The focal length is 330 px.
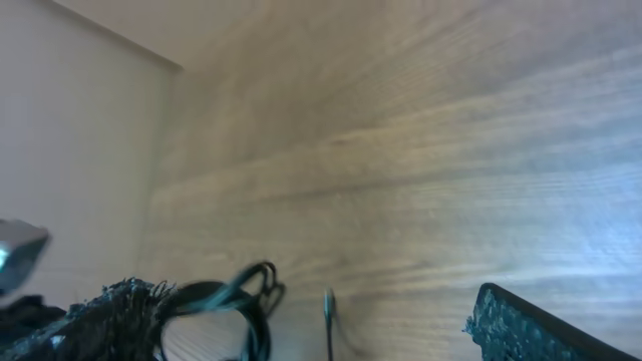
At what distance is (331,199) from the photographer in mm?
428

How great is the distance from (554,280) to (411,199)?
0.14 m

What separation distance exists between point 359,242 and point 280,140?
0.24 meters

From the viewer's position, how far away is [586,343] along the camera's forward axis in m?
0.06

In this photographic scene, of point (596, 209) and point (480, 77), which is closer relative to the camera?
point (596, 209)

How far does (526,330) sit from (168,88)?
1126 mm

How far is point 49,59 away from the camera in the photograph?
80.5 cm

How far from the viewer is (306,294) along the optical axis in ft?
1.39

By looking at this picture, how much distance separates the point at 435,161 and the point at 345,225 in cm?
13.3

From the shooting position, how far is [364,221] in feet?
1.26

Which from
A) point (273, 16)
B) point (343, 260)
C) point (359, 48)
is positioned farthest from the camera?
point (273, 16)

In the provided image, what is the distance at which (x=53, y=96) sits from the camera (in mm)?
802

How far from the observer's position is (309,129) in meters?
0.49

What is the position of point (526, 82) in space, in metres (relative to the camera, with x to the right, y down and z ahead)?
(0.187, -0.087, 0.291)

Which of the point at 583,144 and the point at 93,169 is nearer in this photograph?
the point at 583,144

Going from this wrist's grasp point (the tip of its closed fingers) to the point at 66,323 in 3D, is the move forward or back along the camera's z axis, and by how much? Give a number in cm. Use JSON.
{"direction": "back", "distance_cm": 2.9}

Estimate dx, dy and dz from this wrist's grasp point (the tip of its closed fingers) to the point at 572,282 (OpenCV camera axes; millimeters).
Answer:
(188, 42, 144)

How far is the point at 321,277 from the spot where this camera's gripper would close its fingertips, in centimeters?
32.9

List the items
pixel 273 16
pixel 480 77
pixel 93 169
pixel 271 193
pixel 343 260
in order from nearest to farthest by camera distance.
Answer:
pixel 480 77
pixel 343 260
pixel 271 193
pixel 273 16
pixel 93 169

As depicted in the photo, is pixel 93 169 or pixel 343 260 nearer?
pixel 343 260

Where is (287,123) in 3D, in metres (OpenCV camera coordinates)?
(-0.051, -0.090, 0.536)

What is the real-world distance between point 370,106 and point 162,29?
686 mm

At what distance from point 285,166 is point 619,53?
39.6cm

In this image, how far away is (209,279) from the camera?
604mm

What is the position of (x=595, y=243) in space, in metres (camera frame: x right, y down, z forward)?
(0.201, 0.047, 0.234)

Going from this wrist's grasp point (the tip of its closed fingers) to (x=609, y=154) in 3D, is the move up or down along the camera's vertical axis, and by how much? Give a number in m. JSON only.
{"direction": "up", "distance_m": 0.053}

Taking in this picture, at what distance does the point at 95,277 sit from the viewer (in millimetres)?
816
